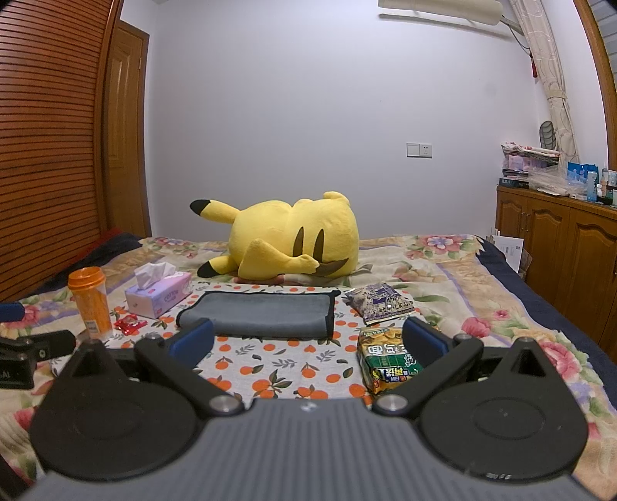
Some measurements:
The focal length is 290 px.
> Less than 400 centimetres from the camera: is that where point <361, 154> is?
Yes
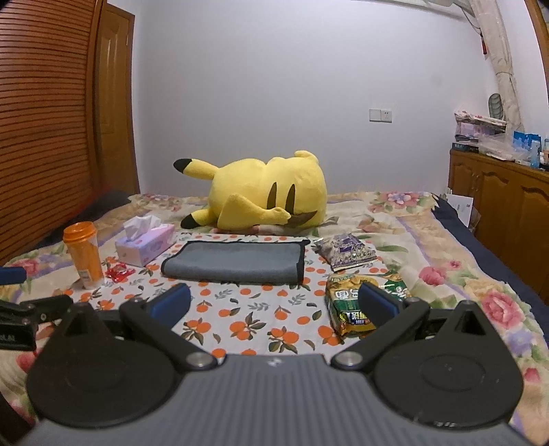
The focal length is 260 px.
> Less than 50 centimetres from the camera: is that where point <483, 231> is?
No
